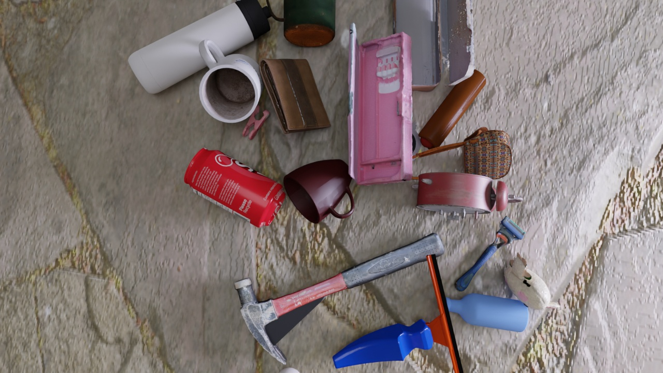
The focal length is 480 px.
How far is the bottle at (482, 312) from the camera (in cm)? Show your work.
Edge pixels: (447, 305), (528, 317)
Real size ≈ 12.6 cm
Size in pixels = √((528 − 447)² + (317 − 305)²) = 82 px
Depth = focal length × real size / size in pixels = 480 × 12.6 / 82 = 73.8 cm
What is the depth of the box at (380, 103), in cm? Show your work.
Edge pixels: (380, 38), (380, 183)
Real size ≈ 21.8 cm
Size in pixels = 183 − 38 = 145 px
Depth = focal length × real size / size in pixels = 480 × 21.8 / 145 = 72.2 cm
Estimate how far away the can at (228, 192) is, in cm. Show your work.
Edge pixels: (190, 162), (278, 210)
Real size ≈ 15.4 cm
Size in pixels = √((278 − 190)² + (210 − 162)²) = 100 px
Depth = focal length × real size / size in pixels = 480 × 15.4 / 100 = 73.9 cm
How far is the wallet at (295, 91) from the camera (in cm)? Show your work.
Edge pixels: (281, 58), (306, 130)
Real size ≈ 11.9 cm
Size in pixels = √((306 − 281)² + (130 − 58)²) = 76 px
Depth = focal length × real size / size in pixels = 480 × 11.9 / 76 = 75.2 cm
